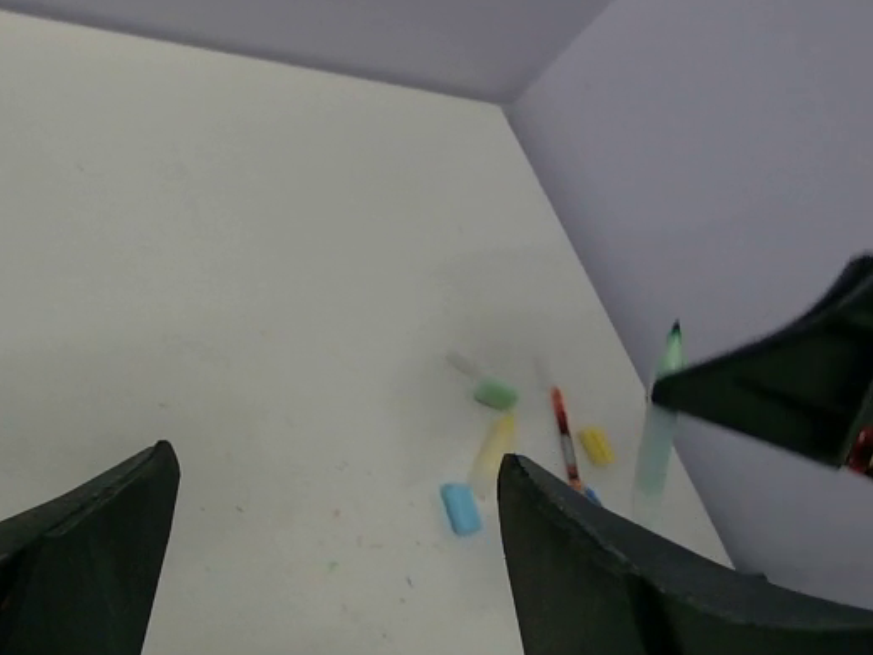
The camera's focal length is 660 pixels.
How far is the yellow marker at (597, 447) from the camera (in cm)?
67.5
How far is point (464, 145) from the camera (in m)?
0.805
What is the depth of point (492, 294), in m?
0.714
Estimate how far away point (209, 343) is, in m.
0.486
